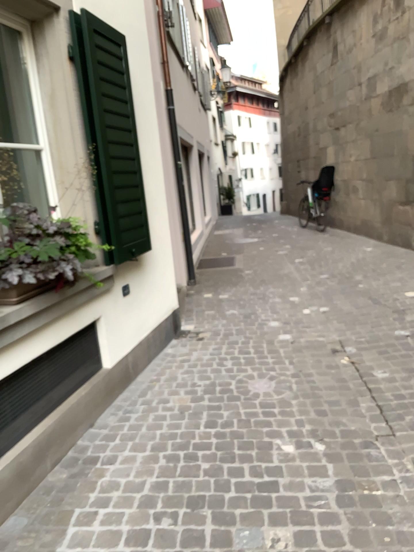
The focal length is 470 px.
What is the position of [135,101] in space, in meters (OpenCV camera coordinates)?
(-0.57, -1.37, 3.69)

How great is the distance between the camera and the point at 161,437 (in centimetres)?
261

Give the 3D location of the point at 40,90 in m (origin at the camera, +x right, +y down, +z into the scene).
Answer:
(-0.98, -1.08, 2.73)

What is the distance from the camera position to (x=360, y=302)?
4855 mm

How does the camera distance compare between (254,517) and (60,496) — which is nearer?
(254,517)

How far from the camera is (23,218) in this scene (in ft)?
7.40

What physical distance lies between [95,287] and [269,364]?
147 centimetres

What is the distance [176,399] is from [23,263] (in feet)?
4.62

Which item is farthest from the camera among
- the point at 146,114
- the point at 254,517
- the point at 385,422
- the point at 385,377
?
the point at 146,114

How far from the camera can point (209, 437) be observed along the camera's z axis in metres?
2.59

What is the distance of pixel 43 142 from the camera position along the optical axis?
2.69 meters

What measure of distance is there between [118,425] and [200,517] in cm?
92

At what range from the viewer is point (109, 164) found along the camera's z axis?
9.74ft

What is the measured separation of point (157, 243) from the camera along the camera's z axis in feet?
13.1

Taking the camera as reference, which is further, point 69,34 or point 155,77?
point 155,77

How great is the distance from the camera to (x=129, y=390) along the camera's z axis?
10.5 feet

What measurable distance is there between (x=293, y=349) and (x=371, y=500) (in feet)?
5.76

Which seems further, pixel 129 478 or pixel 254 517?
pixel 129 478

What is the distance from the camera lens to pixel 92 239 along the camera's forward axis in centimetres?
284

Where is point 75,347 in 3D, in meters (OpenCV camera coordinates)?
(-0.79, 0.43, 2.76)

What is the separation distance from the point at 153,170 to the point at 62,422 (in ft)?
7.22

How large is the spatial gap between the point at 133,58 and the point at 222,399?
271 centimetres

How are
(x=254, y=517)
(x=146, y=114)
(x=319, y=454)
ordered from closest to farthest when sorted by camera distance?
(x=254, y=517) < (x=319, y=454) < (x=146, y=114)
